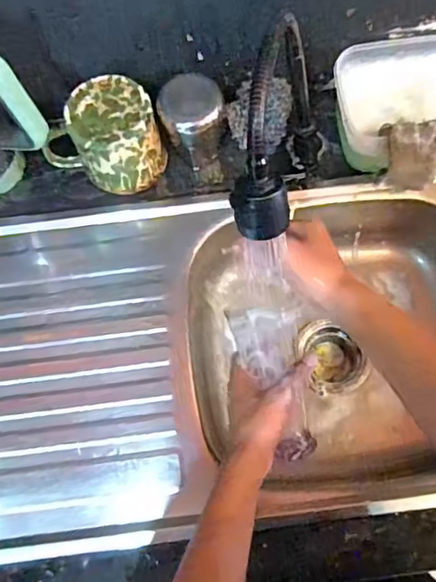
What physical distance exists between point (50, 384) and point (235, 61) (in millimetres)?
452

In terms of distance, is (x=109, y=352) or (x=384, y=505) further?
(x=109, y=352)

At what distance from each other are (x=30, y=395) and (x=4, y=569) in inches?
7.19

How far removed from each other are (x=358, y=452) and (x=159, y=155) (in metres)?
0.459

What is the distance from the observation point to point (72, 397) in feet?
2.044

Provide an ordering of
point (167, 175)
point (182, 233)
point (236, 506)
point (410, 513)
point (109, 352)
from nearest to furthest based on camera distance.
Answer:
1. point (236, 506)
2. point (410, 513)
3. point (109, 352)
4. point (167, 175)
5. point (182, 233)

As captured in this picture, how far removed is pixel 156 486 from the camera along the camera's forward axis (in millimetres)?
569

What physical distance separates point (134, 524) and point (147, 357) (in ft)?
0.596

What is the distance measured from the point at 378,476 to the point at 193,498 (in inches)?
10.20

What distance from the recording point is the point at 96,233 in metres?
0.801

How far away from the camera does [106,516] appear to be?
0.567 m

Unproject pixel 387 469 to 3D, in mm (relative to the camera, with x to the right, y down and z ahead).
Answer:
(220, 232, 673)

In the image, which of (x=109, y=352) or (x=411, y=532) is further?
(x=109, y=352)

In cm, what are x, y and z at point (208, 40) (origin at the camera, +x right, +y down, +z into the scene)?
(-1.1, -30.3, 65.7)

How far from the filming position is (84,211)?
0.745 m

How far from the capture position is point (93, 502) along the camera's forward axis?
57.7 cm

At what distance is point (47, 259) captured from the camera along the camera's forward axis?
2.963 ft

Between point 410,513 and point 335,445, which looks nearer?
point 410,513

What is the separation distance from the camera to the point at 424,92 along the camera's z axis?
64.8 cm

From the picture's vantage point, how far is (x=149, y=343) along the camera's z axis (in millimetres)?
628

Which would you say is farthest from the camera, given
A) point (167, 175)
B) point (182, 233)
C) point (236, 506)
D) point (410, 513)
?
point (182, 233)

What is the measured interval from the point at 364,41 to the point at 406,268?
0.299 meters

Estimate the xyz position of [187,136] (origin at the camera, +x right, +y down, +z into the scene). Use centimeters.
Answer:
(-3.5, -18.3, 64.1)
